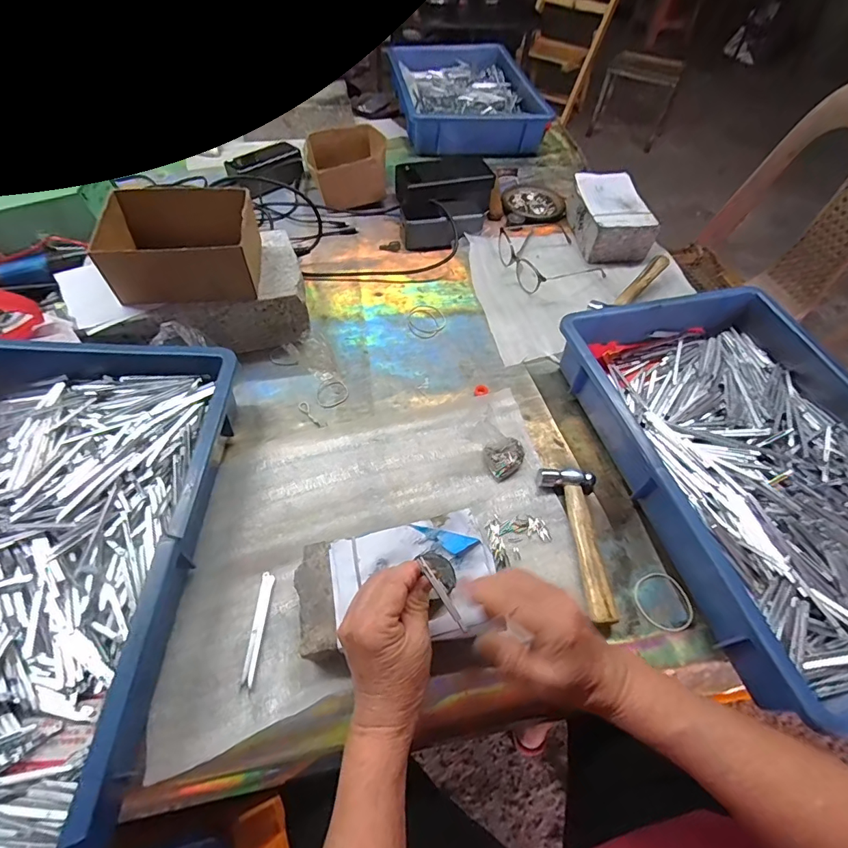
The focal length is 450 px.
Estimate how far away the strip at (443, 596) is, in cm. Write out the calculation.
Opposite edges: (421, 555), (468, 633)
Physical size: about 6.5 cm
Size in the image = sqrt((468 - 421)^2 + (633 - 555)^2) = 91 px
Depth = focal length * physical size / size in the image = 450 * 6.5 / 91 = 32.1 cm
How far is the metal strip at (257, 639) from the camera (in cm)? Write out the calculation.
Opposite edges: (270, 572), (245, 690)
Physical size: about 10.6 cm
Size in the image = sqrt((270 - 245)^2 + (690 - 572)^2) = 121 px
Depth = focal length * physical size / size in the image = 450 * 10.6 / 121 = 39.4 cm
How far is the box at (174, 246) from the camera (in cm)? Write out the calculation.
Opposite edges: (89, 246), (261, 246)
Physical size: about 19.7 cm
Size in the image = 261 - 89 = 172 px
Depth = focal length * physical size / size in the image = 450 * 19.7 / 172 = 51.5 cm
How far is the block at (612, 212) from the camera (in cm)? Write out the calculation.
Opposite edges: (613, 172), (612, 264)
Physical size: about 15.5 cm
Size in the image = sqrt((613 - 612)^2 + (264 - 172)^2) = 92 px
Depth = focal length * physical size / size in the image = 450 * 15.5 / 92 = 75.8 cm
